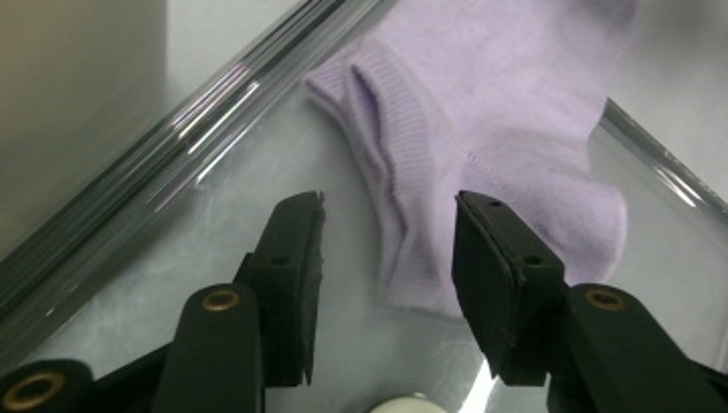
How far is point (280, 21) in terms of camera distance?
137 mm

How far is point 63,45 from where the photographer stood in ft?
0.195

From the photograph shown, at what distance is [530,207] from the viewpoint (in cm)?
12.1

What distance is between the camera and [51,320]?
9.7 cm

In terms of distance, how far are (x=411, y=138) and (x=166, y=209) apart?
0.066 metres

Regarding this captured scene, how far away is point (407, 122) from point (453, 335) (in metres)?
0.063

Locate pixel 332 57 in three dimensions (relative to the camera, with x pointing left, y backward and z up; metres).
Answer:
(0.010, -0.137, 0.047)

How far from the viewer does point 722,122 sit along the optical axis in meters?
0.200

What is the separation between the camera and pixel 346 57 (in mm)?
122

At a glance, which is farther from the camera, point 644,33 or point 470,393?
point 644,33

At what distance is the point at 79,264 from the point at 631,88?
0.678 ft

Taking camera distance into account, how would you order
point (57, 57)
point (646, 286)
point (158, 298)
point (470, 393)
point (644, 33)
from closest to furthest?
point (57, 57) < point (158, 298) < point (470, 393) < point (646, 286) < point (644, 33)

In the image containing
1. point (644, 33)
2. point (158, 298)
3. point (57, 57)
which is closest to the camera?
point (57, 57)

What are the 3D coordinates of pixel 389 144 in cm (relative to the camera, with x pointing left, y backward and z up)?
(-0.6, -11.2, 1.6)

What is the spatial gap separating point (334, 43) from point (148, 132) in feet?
0.212

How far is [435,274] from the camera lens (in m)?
0.114

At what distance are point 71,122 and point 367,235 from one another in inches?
3.09

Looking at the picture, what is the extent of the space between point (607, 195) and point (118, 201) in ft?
0.415

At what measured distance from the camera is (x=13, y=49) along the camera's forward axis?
5.2cm

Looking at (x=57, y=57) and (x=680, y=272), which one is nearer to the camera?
(x=57, y=57)

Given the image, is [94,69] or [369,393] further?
[369,393]

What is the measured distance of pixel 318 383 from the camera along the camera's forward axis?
0.114 metres

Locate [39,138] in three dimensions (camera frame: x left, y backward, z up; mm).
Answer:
(56, -73, 12)
